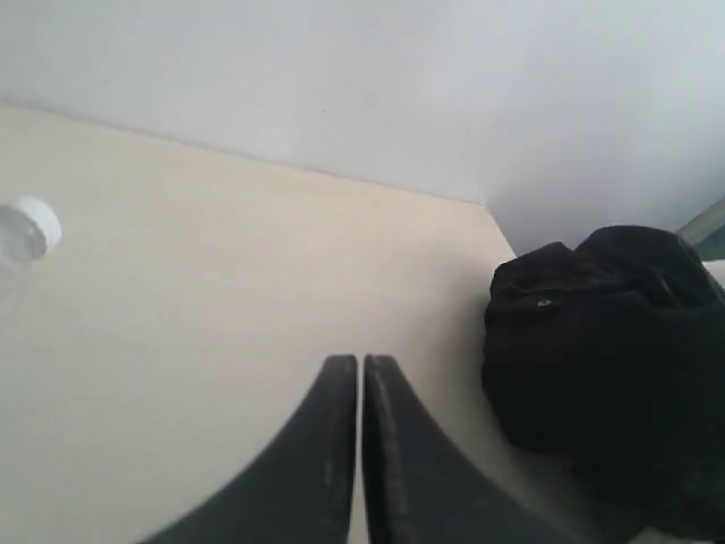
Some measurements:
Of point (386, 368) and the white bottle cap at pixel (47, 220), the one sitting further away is the white bottle cap at pixel (47, 220).
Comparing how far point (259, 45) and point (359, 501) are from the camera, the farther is point (259, 45).
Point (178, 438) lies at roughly 15.1 inches from the camera.
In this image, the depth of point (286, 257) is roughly 21.9 inches.
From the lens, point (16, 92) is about 19.5 inches away.
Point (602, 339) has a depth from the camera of 17.5 inches.
